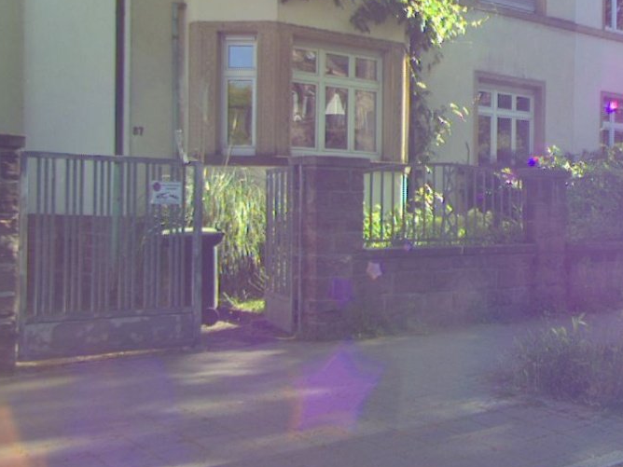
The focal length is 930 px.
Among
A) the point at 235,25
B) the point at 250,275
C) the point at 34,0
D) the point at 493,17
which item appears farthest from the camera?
the point at 493,17

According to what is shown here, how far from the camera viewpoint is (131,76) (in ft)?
44.5

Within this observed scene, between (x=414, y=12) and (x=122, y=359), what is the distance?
8353mm

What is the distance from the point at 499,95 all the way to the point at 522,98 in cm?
151

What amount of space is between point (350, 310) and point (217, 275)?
3.05 meters

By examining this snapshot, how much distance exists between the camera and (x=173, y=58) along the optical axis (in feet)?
45.5

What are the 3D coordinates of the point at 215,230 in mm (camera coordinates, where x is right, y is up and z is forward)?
(-1048, 38, 10710)

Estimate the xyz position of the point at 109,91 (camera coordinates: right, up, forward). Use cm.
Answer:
(-290, 201, 1407)

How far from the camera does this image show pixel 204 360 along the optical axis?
26.4 feet

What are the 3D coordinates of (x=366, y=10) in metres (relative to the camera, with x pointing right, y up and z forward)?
(0.86, 3.30, 14.19)

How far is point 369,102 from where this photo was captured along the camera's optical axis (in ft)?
53.2

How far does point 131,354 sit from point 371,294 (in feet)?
8.37

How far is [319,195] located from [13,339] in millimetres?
3121

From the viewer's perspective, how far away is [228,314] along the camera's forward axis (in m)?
11.2

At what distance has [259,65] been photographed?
44.2ft

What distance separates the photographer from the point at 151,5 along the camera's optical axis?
13670mm

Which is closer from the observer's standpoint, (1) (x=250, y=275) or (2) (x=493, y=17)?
(1) (x=250, y=275)

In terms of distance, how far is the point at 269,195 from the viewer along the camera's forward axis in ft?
34.4

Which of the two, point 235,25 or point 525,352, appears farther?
point 235,25

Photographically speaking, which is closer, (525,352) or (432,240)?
(525,352)

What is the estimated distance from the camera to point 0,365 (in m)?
7.59

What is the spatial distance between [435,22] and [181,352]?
8587 millimetres

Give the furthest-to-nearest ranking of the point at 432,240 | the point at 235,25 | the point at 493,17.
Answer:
the point at 493,17
the point at 235,25
the point at 432,240
